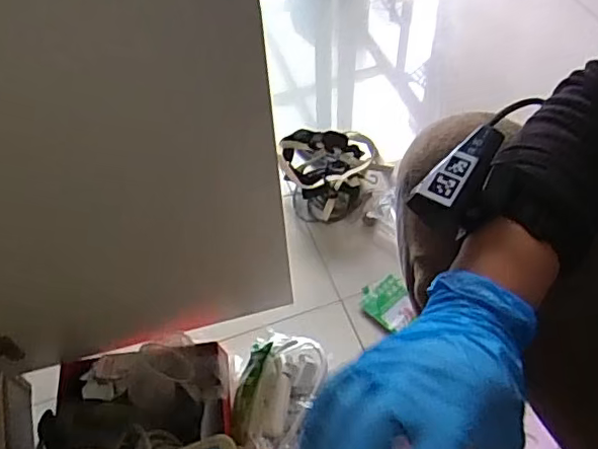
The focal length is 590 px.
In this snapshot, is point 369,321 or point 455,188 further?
point 369,321

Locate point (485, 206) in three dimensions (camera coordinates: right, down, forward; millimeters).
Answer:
(114, -11, 361)

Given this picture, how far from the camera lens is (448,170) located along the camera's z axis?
0.360 meters

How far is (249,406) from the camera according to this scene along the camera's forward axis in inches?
31.24

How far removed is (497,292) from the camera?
331 millimetres

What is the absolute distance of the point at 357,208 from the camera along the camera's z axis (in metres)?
1.020

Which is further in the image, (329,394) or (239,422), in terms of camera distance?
(239,422)

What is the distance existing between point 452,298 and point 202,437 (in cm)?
48.6

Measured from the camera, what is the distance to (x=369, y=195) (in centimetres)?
105.5

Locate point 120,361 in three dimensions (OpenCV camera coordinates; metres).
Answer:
(-0.241, 0.185, 0.790)

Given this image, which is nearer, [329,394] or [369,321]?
[329,394]

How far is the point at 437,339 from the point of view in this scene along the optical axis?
304 millimetres

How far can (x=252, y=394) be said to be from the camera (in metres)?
0.801

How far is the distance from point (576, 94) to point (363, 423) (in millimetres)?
263

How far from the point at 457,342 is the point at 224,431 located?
502 mm

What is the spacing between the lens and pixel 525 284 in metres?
0.342

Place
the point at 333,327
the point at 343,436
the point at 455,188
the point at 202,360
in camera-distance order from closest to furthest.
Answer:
the point at 343,436
the point at 455,188
the point at 202,360
the point at 333,327

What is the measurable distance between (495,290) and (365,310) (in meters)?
0.586

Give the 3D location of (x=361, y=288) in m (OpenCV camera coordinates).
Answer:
(0.101, 0.103, 0.943)

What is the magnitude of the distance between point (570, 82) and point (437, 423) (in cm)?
26.3

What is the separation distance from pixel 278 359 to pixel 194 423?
155 millimetres

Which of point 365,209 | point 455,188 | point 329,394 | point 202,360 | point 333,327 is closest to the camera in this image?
point 329,394

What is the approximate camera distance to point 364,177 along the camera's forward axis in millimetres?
1021
